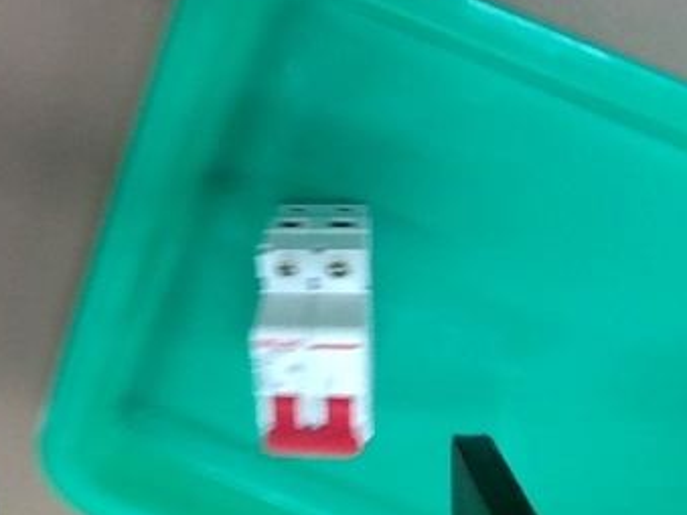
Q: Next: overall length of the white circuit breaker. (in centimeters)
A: 8.8 centimeters
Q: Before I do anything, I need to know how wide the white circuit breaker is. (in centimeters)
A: 3.7 centimeters
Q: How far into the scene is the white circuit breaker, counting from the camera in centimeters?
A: 24.6 centimeters
